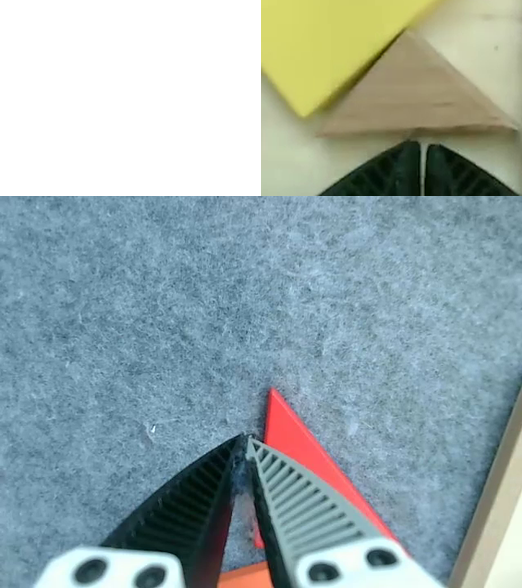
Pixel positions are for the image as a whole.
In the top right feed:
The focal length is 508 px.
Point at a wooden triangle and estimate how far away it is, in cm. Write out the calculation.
Position in the image: (416, 93)
Endpoints: (415, 35), (418, 130)
Size in the image = sqrt((418 - 415)^2 + (130 - 35)^2) = 95 px
Actual size: about 2.3 cm
Depth = focal length * actual size / size in the image = 508 * 2.3 / 95 = 12.3 cm
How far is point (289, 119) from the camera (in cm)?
13.0
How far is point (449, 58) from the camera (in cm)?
12.5
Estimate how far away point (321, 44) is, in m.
0.12
